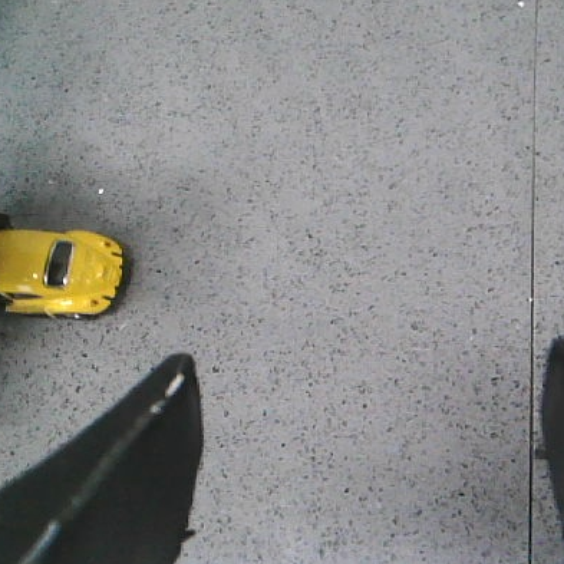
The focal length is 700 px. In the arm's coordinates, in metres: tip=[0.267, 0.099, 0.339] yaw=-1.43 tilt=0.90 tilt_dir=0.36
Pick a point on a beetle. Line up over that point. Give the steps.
Beetle: pixel (36, 270)
Spot straight below the gripper: (525, 528)
Gap right in the image ≈ -0.228 m
Gap up in the image ≈ 0.124 m
Image right, in the arm's axes = (cos(yaw), sin(yaw)) = (cos(-1.43), sin(-1.43)) = (0.140, -0.990)
Image up, in the arm's axes = (-sin(yaw), cos(yaw)) = (0.990, 0.140)
Move = gap right · image right + gap up · image up = -0.228 · (0.140, -0.990) + 0.124 · (0.990, 0.140) = (0.091, 0.243) m
Goal = tip + move = (0.267, 0.099) + (0.091, 0.243) = (0.358, 0.342) m
Length of the move = √(0.091² + 0.243²) = 0.259 m
Already lined up (within 0.02 m)? 0.259 ≥ 0.02, so no
